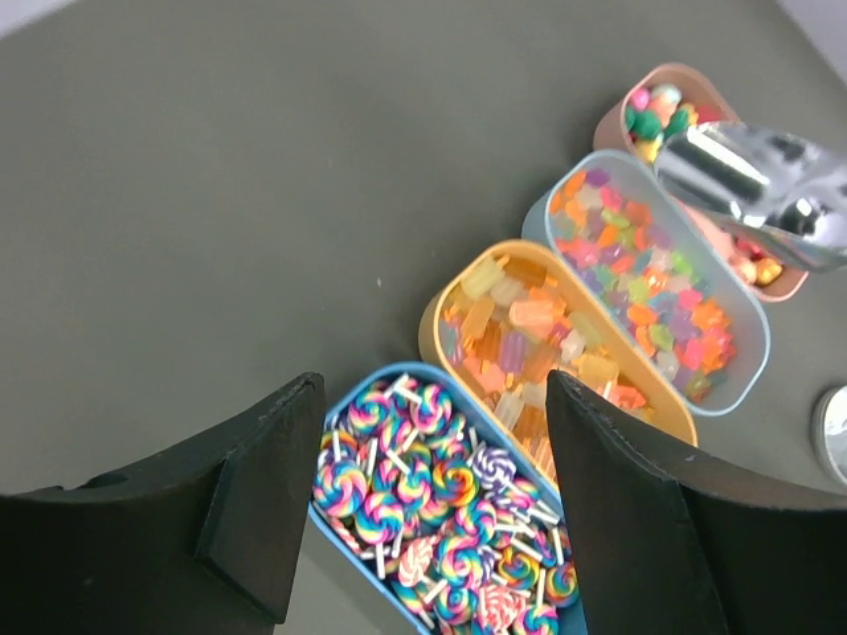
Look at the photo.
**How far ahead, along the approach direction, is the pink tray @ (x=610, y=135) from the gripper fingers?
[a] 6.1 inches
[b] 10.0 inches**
b

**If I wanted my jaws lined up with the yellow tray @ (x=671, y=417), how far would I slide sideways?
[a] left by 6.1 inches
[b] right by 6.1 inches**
b

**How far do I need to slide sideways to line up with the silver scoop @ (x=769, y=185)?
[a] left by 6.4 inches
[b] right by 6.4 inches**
b

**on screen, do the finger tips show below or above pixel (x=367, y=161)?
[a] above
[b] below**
b

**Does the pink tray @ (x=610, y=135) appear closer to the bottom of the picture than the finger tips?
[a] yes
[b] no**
b

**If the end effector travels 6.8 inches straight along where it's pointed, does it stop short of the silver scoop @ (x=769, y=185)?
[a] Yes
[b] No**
b

